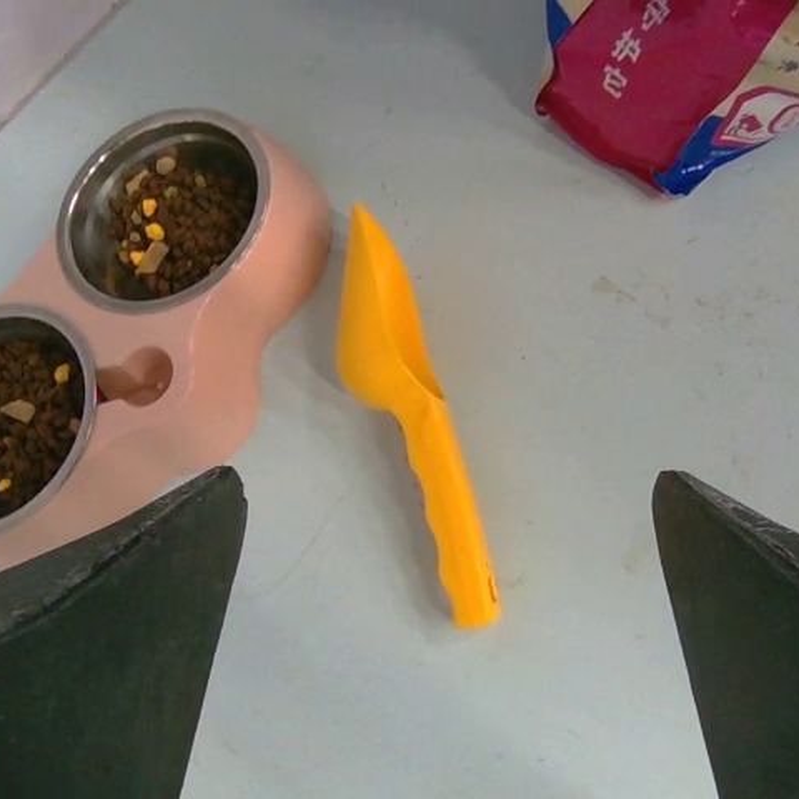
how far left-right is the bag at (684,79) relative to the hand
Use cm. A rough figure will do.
11 centimetres right
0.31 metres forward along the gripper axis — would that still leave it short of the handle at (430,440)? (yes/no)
no
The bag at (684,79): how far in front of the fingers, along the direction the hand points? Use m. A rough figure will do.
roughly 0.25 metres
